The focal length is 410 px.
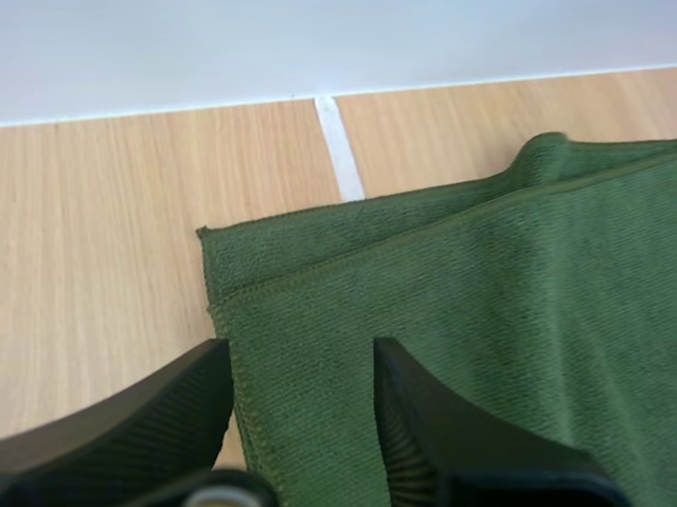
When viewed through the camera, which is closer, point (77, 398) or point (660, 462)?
point (77, 398)

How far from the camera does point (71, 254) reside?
17.3 cm

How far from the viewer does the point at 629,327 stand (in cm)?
21.1

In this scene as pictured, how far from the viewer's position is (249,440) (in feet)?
0.55

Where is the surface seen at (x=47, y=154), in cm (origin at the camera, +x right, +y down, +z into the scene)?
(-12.8, -4.4, 18.2)

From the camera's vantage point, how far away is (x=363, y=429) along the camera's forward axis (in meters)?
0.17

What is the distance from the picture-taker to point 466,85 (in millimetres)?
237

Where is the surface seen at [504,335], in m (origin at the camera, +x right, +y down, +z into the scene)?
(0.076, 0.037, 0.186)

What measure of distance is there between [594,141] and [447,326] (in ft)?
0.51

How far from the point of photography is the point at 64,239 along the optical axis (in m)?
0.17

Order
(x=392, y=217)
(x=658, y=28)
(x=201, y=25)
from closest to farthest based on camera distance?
(x=201, y=25) → (x=392, y=217) → (x=658, y=28)

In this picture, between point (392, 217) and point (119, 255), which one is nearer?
point (119, 255)

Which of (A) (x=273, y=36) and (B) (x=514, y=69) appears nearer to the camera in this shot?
(A) (x=273, y=36)

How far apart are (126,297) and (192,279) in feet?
0.09

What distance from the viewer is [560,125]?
244 mm

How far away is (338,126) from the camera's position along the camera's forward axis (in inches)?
8.39

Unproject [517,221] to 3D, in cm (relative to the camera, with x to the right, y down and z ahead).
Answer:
(8.3, -1.5, 18.9)

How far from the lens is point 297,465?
16.6 centimetres

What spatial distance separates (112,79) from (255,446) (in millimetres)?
161

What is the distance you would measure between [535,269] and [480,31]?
0.12 m

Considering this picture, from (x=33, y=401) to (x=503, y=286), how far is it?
0.20m

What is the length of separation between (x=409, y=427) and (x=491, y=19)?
19.2 cm

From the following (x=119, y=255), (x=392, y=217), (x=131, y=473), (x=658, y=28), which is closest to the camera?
(x=131, y=473)
